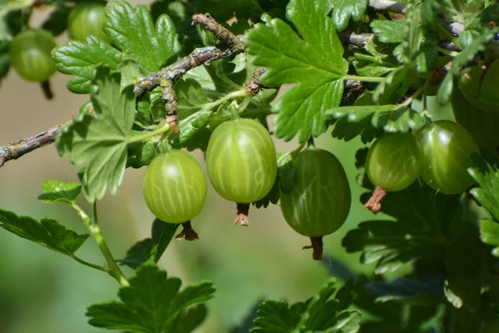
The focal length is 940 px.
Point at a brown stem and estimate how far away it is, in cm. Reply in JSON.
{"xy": [218, 30], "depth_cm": 21.4}
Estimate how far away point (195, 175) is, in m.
0.21
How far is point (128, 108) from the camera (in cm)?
20.7
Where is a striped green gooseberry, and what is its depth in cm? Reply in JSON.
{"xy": [317, 196], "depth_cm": 22.1}
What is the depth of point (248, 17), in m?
0.26
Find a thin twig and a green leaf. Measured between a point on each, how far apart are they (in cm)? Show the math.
Thin twig: pixel (190, 64), depth ≈ 21.9 cm
Green leaf: pixel (101, 135), depth ≈ 20.2 cm
Gap across the image ≈ 2.5 cm
Depth gap = 21.9 - 20.2 = 1.7 cm
Straight-line distance = sqrt(gap across the image^2 + depth gap^2) = sqrt(2.5^2 + 1.7^2) = 3.0 cm
